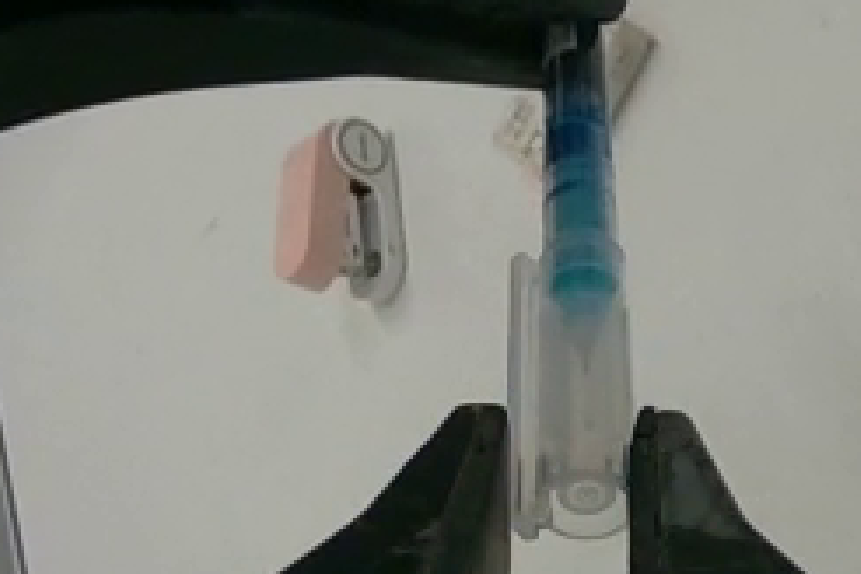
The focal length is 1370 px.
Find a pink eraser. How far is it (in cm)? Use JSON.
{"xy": [313, 187], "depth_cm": 47.5}
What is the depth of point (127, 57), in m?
0.158
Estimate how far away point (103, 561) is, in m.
0.616
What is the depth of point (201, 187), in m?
0.598
